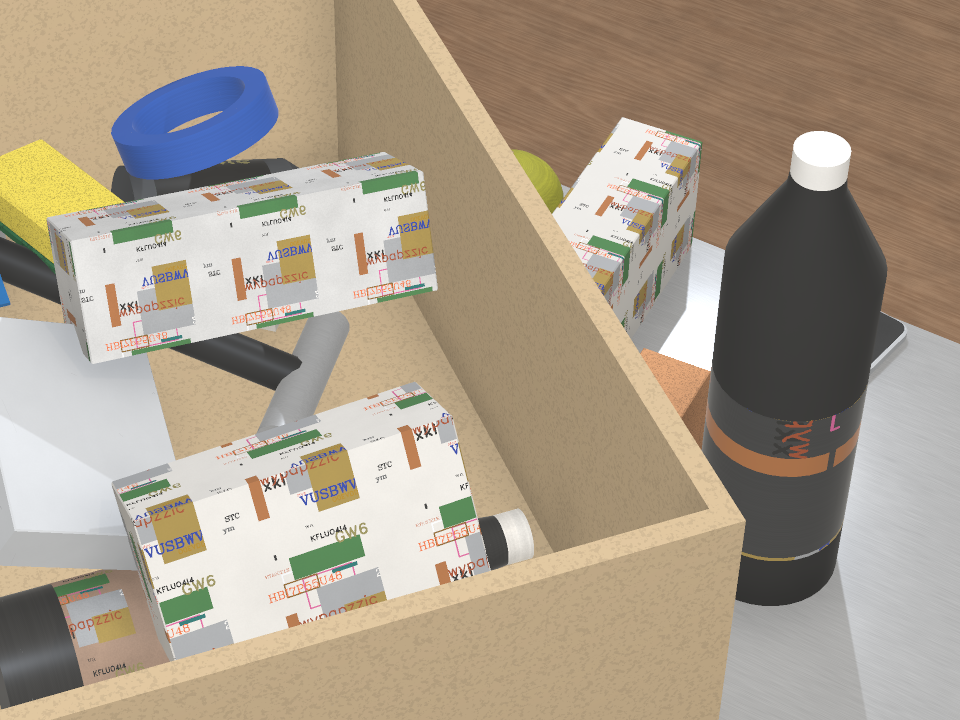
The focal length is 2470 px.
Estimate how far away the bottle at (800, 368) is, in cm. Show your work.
Physical size ≈ 8.6 cm
Edge pixels: (712, 358), (868, 377)
Apparent size = √((868 - 712)² + (377 - 358)²) = 157 px
Distance from the camera = focal length × physical size / apparent size = 2470 × 8.6 / 157 = 135.3 cm
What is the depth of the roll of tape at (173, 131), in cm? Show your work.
Physical size ≈ 10.2 cm
Edge pixels: (119, 153), (271, 92)
Apparent size = √((271 - 119)² + (153 - 92)²) = 164 px
Distance from the camera = focal length × physical size / apparent size = 2470 × 10.2 / 164 = 153.6 cm
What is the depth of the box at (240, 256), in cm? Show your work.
Physical size ≈ 21.1 cm
Edge pixels: (59, 292), (428, 220)
Apparent size = √((428 - 59)² + (292 - 220)²) = 376 px
Distance from the camera = focal length × physical size / apparent size = 2470 × 21.1 / 376 = 138.6 cm
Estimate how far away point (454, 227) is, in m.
1.52
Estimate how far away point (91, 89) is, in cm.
162.8
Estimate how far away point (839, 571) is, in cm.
148.2
